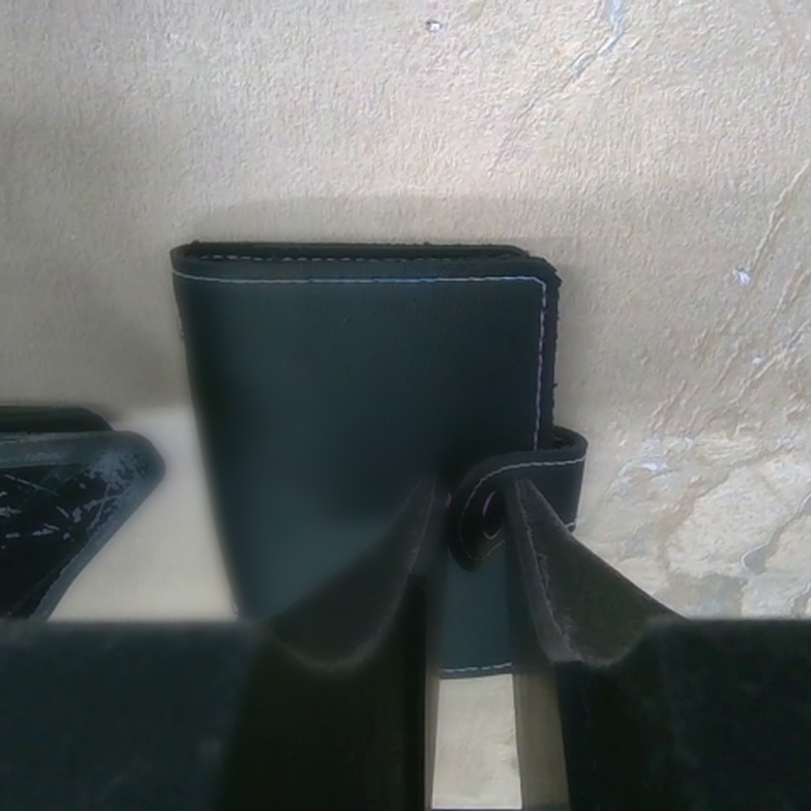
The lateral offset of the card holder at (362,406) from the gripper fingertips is 0.023 m to the left.
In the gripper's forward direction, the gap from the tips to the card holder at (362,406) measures 0.014 m.
